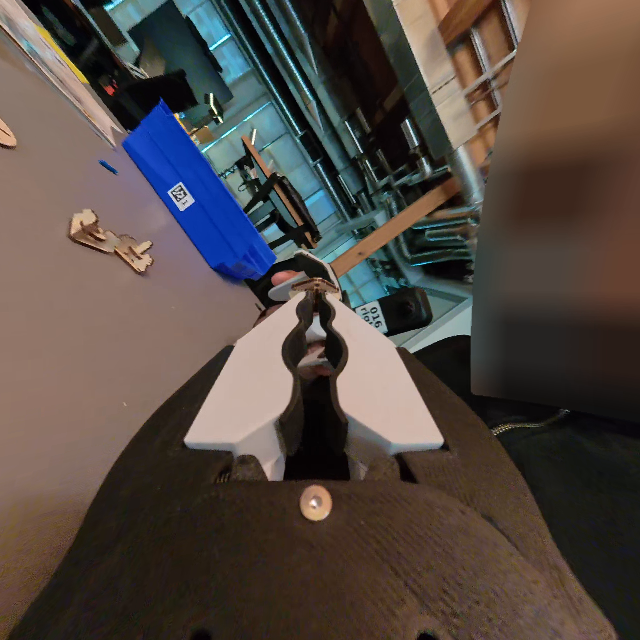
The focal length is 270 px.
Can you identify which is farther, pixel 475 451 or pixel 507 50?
pixel 507 50

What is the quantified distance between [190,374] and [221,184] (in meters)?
0.365

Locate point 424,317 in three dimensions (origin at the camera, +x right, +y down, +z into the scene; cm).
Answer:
(10.9, -0.3, 27.9)

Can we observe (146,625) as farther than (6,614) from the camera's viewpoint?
No

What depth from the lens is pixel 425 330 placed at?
10.785 ft

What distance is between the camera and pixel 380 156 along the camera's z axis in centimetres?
412.3

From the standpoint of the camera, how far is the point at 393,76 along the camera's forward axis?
3202mm

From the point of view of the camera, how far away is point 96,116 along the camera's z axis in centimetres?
40.9

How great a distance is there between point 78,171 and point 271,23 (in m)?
6.012

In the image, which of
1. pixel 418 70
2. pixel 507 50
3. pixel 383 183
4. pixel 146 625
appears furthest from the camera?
pixel 383 183

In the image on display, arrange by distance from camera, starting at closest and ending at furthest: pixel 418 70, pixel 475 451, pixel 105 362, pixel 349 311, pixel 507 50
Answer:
pixel 475 451, pixel 349 311, pixel 105 362, pixel 418 70, pixel 507 50

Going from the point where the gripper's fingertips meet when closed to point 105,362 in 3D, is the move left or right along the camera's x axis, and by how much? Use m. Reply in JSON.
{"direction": "left", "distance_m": 0.115}

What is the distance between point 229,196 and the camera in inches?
17.65

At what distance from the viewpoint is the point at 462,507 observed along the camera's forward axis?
5.0 cm

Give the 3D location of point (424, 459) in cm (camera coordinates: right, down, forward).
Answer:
(2.4, 3.2, 6.2)

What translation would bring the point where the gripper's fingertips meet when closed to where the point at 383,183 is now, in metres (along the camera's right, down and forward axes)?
(0.983, -2.103, 4.003)

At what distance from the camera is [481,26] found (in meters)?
2.373

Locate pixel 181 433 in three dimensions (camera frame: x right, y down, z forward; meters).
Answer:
(-0.034, 0.028, 0.066)

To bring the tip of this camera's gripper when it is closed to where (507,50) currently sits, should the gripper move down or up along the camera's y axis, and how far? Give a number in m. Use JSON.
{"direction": "up", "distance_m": 2.321}

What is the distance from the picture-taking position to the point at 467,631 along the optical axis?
3.7 cm

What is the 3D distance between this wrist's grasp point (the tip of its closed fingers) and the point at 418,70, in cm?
296.3

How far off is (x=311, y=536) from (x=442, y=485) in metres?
0.030

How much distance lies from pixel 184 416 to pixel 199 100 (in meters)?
6.666

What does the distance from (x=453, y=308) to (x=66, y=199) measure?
3616 mm

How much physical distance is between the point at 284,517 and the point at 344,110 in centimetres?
534.1

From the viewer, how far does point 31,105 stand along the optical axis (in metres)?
0.256

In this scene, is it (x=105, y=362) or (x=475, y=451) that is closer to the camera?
(x=475, y=451)
